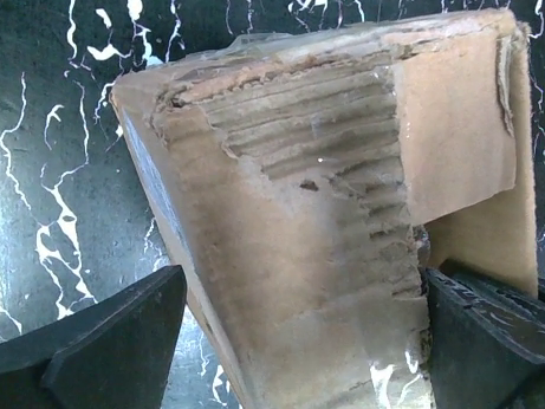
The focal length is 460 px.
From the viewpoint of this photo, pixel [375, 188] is 11 cm away.
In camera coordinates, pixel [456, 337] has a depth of 11 cm.
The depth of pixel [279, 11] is 32 cm.
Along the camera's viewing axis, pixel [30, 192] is 29 cm out.
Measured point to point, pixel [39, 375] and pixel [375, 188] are 8 cm apart.
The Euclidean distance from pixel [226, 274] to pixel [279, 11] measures 26 cm.
